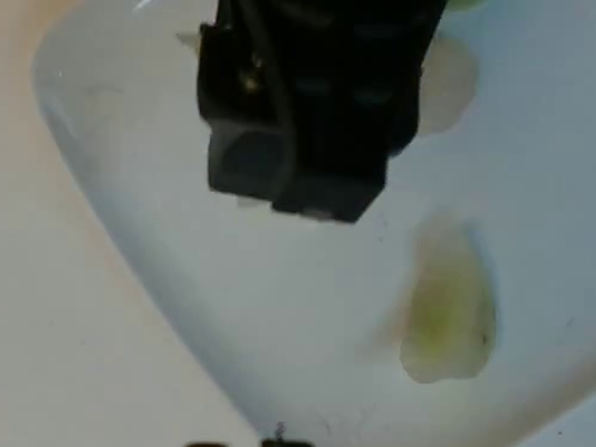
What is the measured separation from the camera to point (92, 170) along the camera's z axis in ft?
1.332

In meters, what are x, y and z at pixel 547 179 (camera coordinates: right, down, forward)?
(0.095, -0.017, 0.425)

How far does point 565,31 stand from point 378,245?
0.377 ft

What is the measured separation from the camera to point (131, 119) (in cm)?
41.9

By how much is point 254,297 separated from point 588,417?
130mm

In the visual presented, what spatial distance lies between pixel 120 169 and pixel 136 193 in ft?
0.037

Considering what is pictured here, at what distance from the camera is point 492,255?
0.416 metres

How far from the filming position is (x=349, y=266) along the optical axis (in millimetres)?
412

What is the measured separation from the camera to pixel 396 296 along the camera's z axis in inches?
16.15

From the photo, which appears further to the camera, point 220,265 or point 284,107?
point 220,265

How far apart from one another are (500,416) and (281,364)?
0.270ft

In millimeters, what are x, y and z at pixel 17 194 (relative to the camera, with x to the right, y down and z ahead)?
(-109, -11, 416)

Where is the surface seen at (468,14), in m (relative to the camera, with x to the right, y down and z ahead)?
(0.067, -0.083, 0.439)

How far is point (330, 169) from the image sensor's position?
0.233m

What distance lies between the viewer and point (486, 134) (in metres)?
0.428

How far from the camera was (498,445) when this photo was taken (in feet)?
1.310

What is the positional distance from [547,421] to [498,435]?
1.8 cm

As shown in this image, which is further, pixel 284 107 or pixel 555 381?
pixel 555 381

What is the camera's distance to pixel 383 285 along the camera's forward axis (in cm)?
41.1

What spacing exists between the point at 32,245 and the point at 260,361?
9.9 centimetres

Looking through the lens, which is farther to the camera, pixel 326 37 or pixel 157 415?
pixel 157 415
